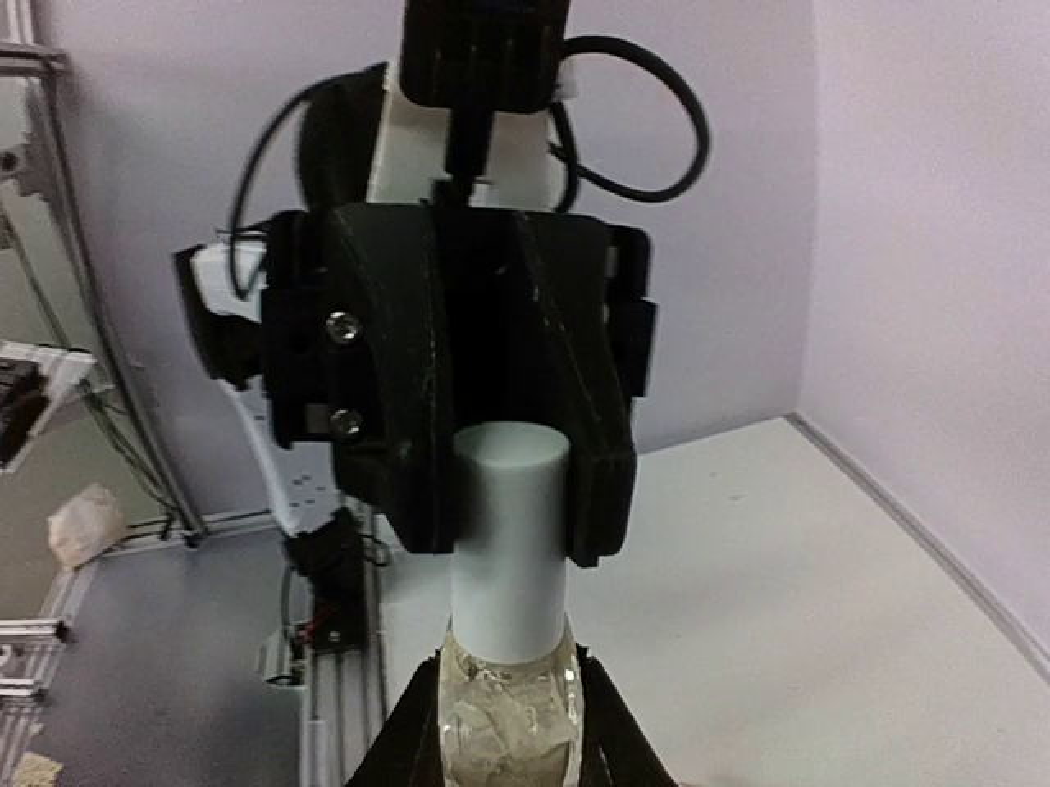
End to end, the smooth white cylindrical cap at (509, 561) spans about 3 centimeters.
